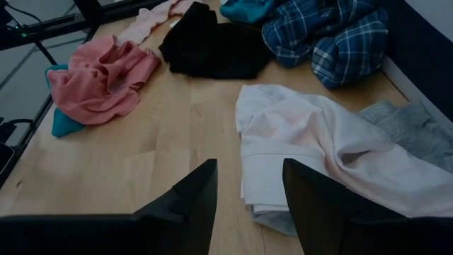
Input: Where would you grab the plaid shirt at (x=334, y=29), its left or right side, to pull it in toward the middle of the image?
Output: left
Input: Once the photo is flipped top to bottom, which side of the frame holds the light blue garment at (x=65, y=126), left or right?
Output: left
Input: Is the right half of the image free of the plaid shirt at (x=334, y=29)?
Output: no
